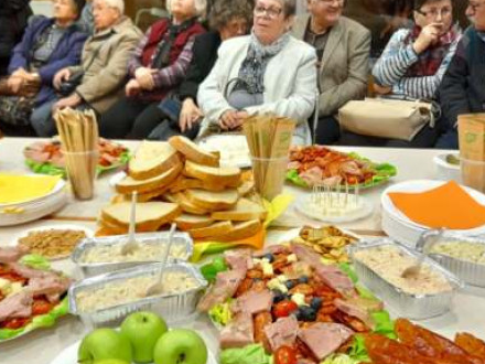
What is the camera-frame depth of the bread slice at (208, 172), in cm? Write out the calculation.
Opposite edges: (183, 171), (240, 178)
Real size across the line of sight ~ 15.9 cm
Size in pixels = sqrt((240 - 183)**2 + (178 - 171)**2) = 57 px
Focal length ~ 590 px
Distance from the camera = focal length * real size / size in pixels = 590 * 15.9 / 57 = 164.6 cm
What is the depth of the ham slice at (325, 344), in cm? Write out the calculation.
Opposite edges: (313, 356), (348, 327)
Real size across the line of sight ~ 8.3 cm
Size in pixels = sqrt((348 - 313)**2 + (356 - 327)**2) = 45 px
Distance from the camera = focal length * real size / size in pixels = 590 * 8.3 / 45 = 108.8 cm
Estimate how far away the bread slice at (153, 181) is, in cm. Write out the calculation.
Opposite edges: (115, 189), (181, 173)
Real size across the line of sight ~ 18.6 cm
Size in pixels = sqrt((181 - 115)**2 + (189 - 173)**2) = 68 px
Distance from the camera = focal length * real size / size in pixels = 590 * 18.6 / 68 = 161.4 cm
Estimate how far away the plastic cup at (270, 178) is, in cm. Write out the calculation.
Opposite edges: (269, 158), (269, 200)
Real size across the line of sight ~ 13.1 cm
Size in pixels = 200 - 158 = 42 px
Distance from the camera = focal length * real size / size in pixels = 590 * 13.1 / 42 = 184.0 cm
